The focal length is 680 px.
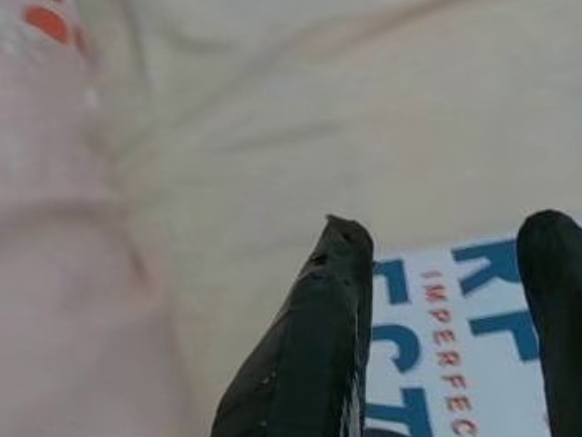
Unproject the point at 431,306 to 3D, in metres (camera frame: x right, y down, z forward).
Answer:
(0.057, 0.036, 0.276)

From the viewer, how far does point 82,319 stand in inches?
7.80

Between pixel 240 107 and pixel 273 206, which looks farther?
pixel 240 107

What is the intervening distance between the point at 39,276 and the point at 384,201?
165 mm

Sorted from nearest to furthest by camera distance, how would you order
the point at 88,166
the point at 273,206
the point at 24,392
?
the point at 24,392 → the point at 88,166 → the point at 273,206

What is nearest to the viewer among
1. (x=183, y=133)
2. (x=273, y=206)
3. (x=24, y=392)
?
(x=24, y=392)

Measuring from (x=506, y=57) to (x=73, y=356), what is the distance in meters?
0.274

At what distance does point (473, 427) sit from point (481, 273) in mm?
65

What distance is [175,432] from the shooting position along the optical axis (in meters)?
0.201

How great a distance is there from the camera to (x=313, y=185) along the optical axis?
0.333 metres

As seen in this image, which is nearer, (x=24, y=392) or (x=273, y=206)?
(x=24, y=392)

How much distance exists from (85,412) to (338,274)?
10.8 centimetres

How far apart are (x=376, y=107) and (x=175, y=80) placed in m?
0.124

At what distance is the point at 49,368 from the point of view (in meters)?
0.174

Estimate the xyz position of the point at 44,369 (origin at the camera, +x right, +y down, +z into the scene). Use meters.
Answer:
(-0.059, 0.036, 0.173)

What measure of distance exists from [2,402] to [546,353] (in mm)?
126

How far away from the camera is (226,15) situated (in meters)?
0.430

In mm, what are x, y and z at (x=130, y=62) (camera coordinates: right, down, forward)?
(-97, -95, 423)

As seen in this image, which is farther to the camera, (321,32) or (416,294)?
(321,32)

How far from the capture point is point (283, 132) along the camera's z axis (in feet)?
1.177

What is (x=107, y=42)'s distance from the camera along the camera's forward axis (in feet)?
1.442

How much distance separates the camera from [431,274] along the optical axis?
0.285 meters

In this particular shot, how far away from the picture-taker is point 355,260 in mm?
93
